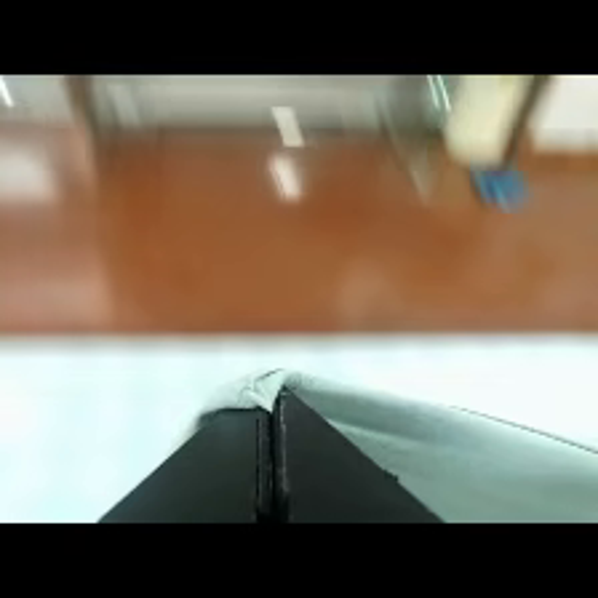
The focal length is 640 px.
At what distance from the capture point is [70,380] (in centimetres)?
75.9

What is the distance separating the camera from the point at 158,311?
0.860m

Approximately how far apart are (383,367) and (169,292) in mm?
308

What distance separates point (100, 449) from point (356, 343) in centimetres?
34.9

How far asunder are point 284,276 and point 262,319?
0.316 ft

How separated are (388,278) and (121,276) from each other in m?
0.385

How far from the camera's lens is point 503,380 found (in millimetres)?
815

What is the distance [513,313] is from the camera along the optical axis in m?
0.913

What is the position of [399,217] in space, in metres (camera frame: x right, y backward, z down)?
(0.199, -1.063, -0.152)

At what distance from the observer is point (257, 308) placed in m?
0.878

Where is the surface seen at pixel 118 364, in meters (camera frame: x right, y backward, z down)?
(-0.196, -0.784, 0.067)

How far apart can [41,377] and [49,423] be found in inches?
2.78

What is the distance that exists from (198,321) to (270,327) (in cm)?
9.6

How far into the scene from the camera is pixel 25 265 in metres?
0.902

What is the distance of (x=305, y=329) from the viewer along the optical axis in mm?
855

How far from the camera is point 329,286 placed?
0.922 metres

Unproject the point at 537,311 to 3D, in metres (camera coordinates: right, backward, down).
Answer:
(0.372, -0.922, 0.002)

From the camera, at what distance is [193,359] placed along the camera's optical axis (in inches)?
31.55
